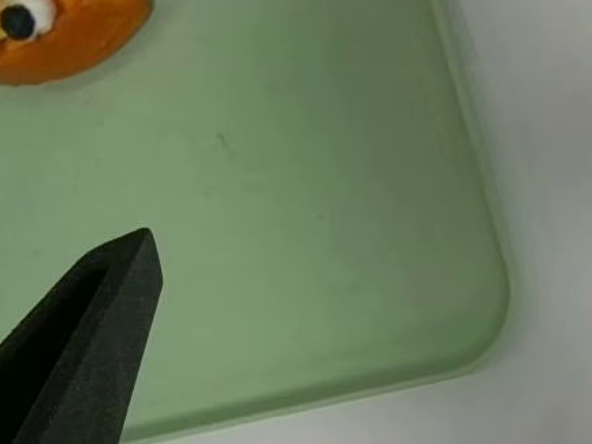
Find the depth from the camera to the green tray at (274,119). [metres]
Roughly 0.363 metres

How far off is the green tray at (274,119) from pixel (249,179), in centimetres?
Roughly 2.7 centimetres

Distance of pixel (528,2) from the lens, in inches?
Roughly 12.2 inches

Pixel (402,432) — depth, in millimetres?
Roughly 348 millimetres

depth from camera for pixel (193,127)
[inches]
Roughly 15.0 inches

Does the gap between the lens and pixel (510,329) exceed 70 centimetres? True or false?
False

